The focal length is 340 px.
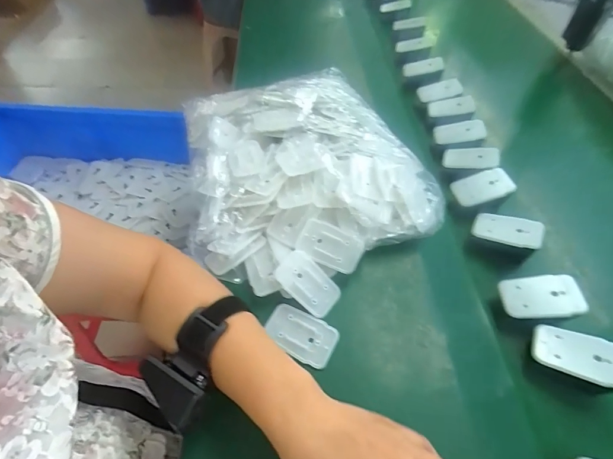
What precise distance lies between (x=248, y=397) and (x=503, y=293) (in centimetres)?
27.3

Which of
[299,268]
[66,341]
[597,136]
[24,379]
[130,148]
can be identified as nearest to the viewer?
[24,379]

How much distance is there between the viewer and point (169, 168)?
76.1 cm

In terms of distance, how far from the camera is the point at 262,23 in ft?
3.411

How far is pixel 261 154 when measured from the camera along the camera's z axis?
1.431ft

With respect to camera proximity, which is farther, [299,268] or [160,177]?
[160,177]

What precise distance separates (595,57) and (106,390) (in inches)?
35.06

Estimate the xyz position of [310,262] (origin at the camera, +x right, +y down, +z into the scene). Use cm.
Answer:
(0.4, 3.5, 37.1)

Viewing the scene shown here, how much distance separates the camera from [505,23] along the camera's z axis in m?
0.845

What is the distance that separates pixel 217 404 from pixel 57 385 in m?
0.133

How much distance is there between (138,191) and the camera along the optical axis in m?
0.681

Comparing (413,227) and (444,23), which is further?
(444,23)

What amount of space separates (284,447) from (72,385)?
0.144 m

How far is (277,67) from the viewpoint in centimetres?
107.3

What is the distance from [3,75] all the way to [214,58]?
1020 millimetres

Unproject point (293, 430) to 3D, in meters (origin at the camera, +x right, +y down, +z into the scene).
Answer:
(-0.009, 0.138, 0.237)

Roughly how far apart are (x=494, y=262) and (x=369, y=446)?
0.279 metres

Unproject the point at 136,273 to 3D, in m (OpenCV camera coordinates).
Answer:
(-0.141, 0.037, 0.283)

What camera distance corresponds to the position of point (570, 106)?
0.651 meters

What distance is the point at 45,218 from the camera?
0.225 m

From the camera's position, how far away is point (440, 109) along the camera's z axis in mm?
551

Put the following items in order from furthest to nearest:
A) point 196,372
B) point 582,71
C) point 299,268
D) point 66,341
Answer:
point 582,71, point 299,268, point 196,372, point 66,341

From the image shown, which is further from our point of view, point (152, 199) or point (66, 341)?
point (152, 199)
